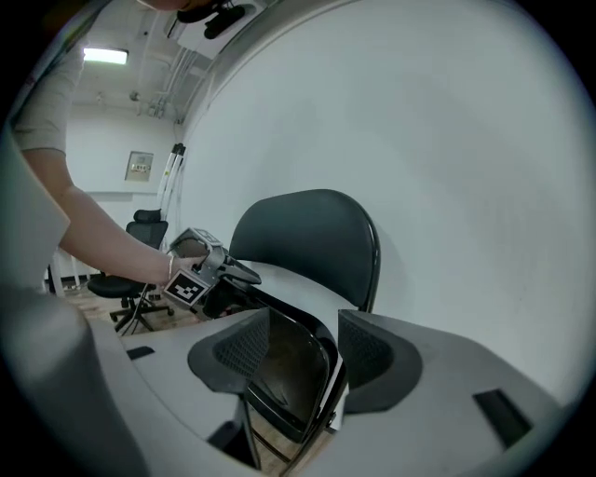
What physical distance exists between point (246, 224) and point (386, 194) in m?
0.387

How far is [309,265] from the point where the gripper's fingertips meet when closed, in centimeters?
17.7

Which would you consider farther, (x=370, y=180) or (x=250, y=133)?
(x=250, y=133)

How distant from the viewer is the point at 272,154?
16.52 inches

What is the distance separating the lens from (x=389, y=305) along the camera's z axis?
9.46 inches

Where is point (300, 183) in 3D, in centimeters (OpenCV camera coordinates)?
(0.2, -14.4, 35.8)

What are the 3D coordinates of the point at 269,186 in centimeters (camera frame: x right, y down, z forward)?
(-9.6, -16.6, 43.1)

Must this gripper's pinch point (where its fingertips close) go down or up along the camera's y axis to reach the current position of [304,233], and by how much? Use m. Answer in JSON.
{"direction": "up", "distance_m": 0.063}

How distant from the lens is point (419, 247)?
0.208 m

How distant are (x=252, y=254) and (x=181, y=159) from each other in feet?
6.689

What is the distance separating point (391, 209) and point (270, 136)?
0.449 metres

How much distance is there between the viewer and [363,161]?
0.259 m

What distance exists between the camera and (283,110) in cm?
38.7

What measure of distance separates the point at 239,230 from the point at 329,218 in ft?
1.041

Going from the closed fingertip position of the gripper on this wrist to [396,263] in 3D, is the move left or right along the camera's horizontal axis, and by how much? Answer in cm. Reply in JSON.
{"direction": "right", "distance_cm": 19.0}

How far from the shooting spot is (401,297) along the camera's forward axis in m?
0.226

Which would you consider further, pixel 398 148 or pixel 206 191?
pixel 206 191

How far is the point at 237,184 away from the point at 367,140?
50.8 centimetres

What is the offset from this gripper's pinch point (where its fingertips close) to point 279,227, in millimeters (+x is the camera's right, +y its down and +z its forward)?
(-40, -79, 229)

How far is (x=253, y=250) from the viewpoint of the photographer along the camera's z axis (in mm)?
393

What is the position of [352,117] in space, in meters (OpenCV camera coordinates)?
(0.125, -0.285, 0.261)

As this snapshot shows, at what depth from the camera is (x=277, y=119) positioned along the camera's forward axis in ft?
1.321

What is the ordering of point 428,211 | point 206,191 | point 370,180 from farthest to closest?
point 206,191, point 370,180, point 428,211

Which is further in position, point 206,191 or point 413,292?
point 206,191

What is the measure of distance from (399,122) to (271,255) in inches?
16.54

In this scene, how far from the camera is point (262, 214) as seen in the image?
0.385 m

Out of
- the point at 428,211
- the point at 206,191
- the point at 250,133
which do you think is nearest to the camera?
the point at 428,211
